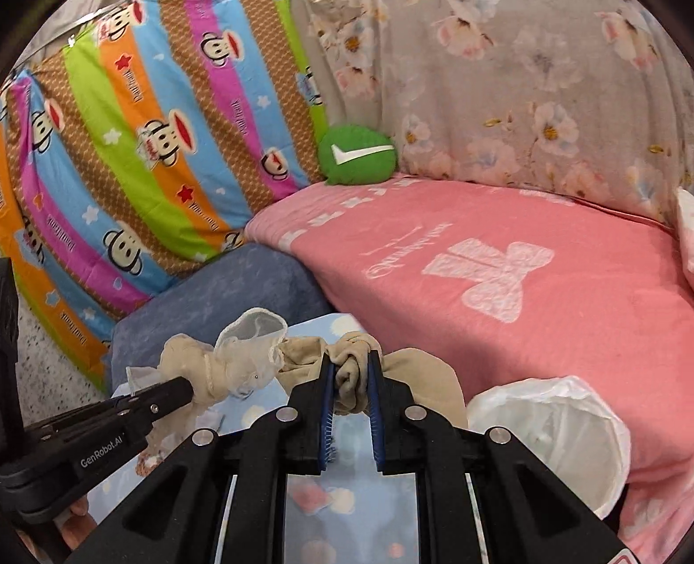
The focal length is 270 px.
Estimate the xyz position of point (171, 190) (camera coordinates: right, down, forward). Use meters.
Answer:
(-0.610, -0.325, 0.775)

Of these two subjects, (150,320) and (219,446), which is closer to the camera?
(219,446)

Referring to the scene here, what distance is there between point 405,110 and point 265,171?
61.6 cm

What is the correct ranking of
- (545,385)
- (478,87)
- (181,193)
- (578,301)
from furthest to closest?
1. (181,193)
2. (478,87)
3. (578,301)
4. (545,385)

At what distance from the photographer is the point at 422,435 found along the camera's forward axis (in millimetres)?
68

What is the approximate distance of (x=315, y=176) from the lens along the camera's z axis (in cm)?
120.7

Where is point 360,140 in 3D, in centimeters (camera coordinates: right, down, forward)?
(5.8, -63.9, 112.5)

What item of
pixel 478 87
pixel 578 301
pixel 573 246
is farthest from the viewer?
pixel 478 87

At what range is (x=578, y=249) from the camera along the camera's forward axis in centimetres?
45.6

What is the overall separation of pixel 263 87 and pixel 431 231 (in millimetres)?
872

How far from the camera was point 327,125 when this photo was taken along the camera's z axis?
3.784ft

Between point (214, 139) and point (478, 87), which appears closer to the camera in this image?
point (478, 87)

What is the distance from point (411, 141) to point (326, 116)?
429 millimetres

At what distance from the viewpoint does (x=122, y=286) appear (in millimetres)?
738

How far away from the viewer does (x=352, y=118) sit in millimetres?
1133

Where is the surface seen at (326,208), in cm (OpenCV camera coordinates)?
(-7.3, -26.4, 96.6)

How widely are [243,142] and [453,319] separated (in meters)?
0.937

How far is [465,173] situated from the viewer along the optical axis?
0.949 m

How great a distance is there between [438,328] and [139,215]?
0.942 meters

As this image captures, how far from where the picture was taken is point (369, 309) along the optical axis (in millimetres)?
588

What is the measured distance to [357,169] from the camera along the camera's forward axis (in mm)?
1134

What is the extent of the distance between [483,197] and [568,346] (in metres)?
0.622
